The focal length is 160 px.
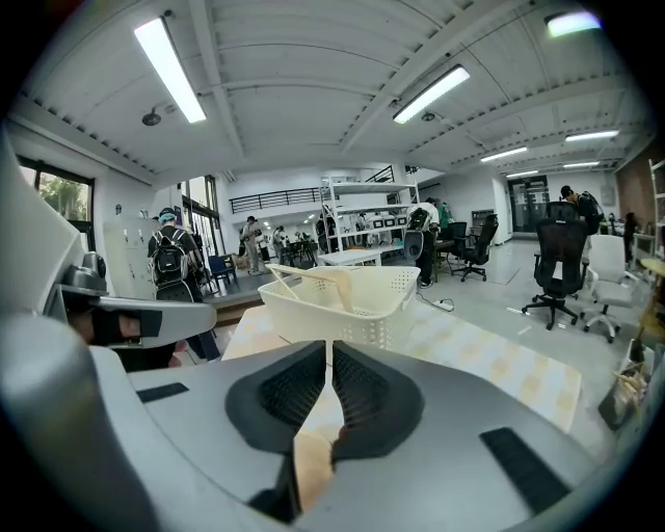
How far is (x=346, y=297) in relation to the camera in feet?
1.208

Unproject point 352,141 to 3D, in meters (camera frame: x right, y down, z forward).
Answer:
(0.389, -2.227, 2.441)

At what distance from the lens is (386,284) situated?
16.37 inches

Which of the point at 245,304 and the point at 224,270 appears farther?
the point at 224,270

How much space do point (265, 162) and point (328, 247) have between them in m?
2.062

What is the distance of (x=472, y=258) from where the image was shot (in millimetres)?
2097

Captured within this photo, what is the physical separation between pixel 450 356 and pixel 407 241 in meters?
2.187

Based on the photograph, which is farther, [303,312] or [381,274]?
[381,274]

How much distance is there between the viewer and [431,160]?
3.554 m

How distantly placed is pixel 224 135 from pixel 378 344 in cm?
309.9

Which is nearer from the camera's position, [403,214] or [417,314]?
[417,314]

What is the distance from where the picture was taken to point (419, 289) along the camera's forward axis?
7.585ft

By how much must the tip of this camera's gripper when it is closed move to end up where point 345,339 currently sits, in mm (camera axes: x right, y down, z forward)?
(29, 64, 123)

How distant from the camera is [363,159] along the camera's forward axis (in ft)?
10.067

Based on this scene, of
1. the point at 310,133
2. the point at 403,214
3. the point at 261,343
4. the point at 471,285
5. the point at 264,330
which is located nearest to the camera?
the point at 261,343

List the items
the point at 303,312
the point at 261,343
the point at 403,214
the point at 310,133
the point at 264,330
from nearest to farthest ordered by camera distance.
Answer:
1. the point at 303,312
2. the point at 261,343
3. the point at 264,330
4. the point at 310,133
5. the point at 403,214

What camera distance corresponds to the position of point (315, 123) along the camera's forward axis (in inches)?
79.92

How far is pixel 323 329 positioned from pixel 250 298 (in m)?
2.750

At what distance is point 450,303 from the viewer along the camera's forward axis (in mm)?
1701

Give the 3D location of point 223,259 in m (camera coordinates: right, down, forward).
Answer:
(-2.838, -0.118, 3.689)

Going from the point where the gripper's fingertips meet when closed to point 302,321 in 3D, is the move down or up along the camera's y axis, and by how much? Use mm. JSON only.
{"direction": "down", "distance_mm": 59}

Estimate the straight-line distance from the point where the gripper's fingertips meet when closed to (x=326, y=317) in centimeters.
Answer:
13.7

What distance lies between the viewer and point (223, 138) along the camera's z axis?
5.876 ft

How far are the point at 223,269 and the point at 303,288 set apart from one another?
3860 mm

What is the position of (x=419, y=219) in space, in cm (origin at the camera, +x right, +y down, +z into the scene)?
(132.6, -66.4, 215.3)

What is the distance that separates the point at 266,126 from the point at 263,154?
2.096ft

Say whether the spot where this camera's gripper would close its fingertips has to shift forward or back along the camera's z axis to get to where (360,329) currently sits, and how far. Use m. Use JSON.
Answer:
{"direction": "forward", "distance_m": 0.099}
